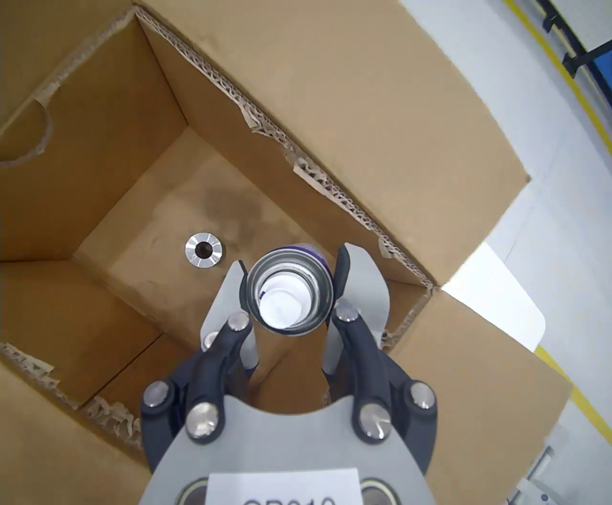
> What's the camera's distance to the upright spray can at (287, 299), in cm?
9.9 cm
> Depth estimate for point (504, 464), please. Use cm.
14.4 cm
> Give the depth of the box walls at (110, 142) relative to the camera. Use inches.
8.0 in
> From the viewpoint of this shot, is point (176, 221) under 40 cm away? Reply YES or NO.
YES
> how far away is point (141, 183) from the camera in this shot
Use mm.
275 mm
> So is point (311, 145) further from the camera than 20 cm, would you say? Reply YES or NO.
NO
